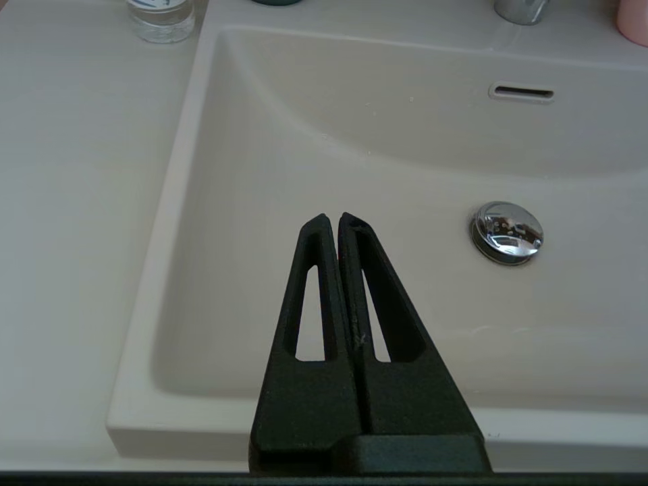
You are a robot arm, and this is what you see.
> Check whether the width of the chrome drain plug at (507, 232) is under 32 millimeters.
no
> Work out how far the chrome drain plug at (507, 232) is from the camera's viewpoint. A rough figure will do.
Looks like 42 centimeters.
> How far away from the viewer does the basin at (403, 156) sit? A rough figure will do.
I'd say 46 centimeters.
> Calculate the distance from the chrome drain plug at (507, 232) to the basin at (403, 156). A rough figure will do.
I'd say 13 centimeters.
